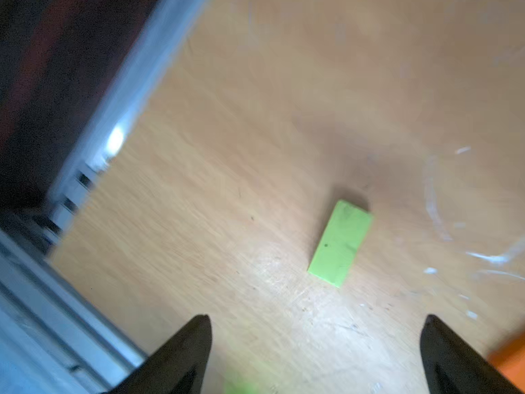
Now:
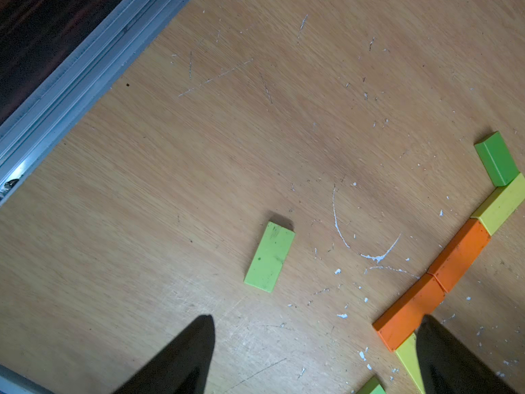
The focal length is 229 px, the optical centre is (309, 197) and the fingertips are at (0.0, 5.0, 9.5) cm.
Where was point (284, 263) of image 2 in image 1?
[357, 254]
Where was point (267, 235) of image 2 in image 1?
[336, 217]
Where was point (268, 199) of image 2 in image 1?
[338, 170]
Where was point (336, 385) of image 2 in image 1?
out of view
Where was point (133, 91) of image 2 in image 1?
[196, 56]
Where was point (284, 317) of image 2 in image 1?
[356, 318]
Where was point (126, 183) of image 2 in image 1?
[191, 154]
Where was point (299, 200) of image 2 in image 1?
[380, 172]
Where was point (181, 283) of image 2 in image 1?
[243, 263]
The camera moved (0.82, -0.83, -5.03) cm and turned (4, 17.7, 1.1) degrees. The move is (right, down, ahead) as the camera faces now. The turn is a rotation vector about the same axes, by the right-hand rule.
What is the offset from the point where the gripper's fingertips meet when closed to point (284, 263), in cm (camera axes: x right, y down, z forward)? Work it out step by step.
Same point in image 1: (357, 254)
Lens distortion: small
Corrected for the turn = (357, 254) rotated by (-4, -17.7, -1.1) degrees = (287, 270)
Disparity in y = 270 − 263 = 7 px, too small to triangulate
Estimated depth ≈ 24.5 cm
Right of the camera ≈ -2.7 cm
Down from the camera ≈ 6.7 cm
From the fingertips = (right, down, depth) − fingertips = (-2.7, 6.7, 24.5) − (0.0, 5.0, 9.5) = (-2.7, 1.7, 15.0) cm
If I closed now, would that point be between the fingertips? no
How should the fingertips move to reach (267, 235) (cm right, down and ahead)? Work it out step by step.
Same point in image 1: (336, 217)
Lens distortion: small
Corrected for the turn = (336, 217) rotated by (-4, -17.7, -1.1) degrees = (265, 234)
Disparity in x = 265 − 267 = -2 px, too small to triangulate
Estimated depth ≈ 23.0 cm
Right of the camera ≈ -4.3 cm
Down from the camera ≈ 3.6 cm
From the fingertips = (right, down, depth) − fingertips = (-4.3, 3.6, 23.0) − (0.0, 5.0, 9.5) = (-4.3, -1.4, 13.5) cm
If I closed now, would that point be between the fingertips? no
